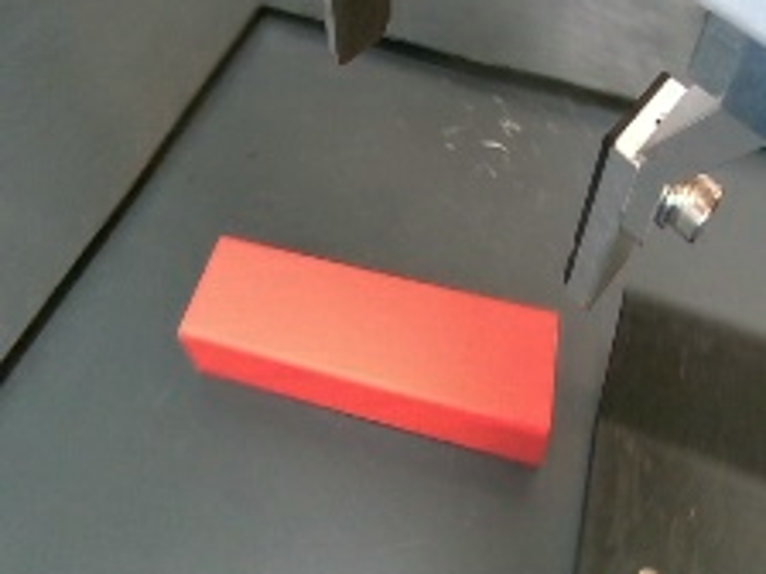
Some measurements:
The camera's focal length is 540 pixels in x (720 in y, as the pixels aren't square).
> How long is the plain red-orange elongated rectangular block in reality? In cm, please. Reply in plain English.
Probably 14.9cm.
